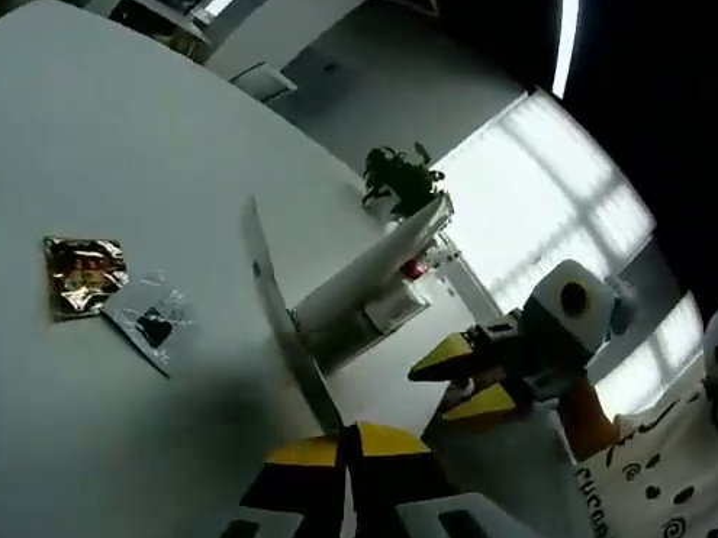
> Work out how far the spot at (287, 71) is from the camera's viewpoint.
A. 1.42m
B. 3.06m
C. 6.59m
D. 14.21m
B. 3.06m
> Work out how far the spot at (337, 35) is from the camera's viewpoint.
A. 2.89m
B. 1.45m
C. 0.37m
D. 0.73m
A. 2.89m
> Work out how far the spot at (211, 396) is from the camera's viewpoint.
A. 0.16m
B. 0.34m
A. 0.16m
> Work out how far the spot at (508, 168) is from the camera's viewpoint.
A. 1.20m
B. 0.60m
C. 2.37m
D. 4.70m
C. 2.37m
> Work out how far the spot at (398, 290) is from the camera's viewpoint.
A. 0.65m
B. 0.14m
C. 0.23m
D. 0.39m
C. 0.23m
